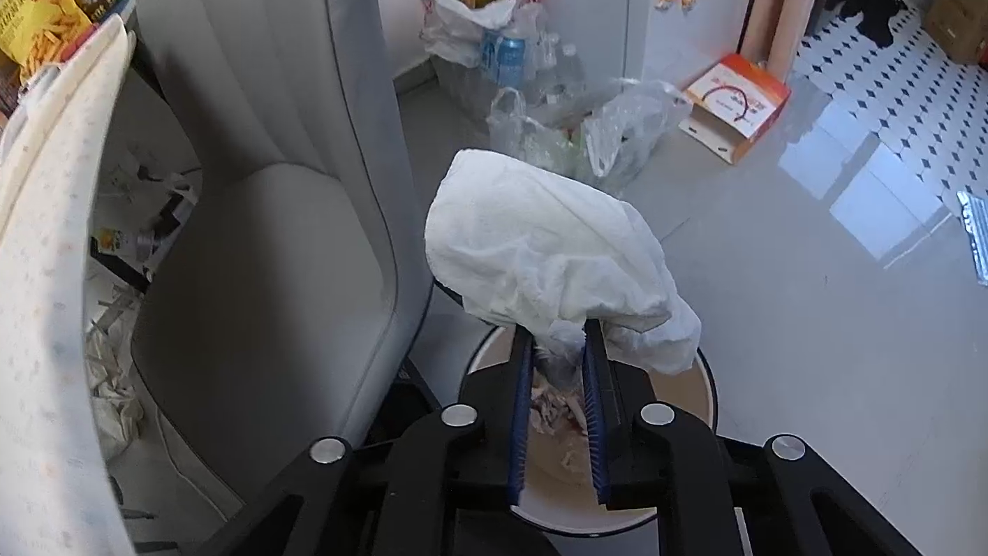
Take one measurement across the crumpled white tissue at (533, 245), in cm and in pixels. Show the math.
True span ≈ 9.5 cm
Edge pixels: (447, 172), (683, 372)
Span in pixels = √((683 − 447)² + (372 − 172)²) = 309 px
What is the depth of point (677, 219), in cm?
93.1
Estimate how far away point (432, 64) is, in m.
1.159
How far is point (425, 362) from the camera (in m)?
0.791
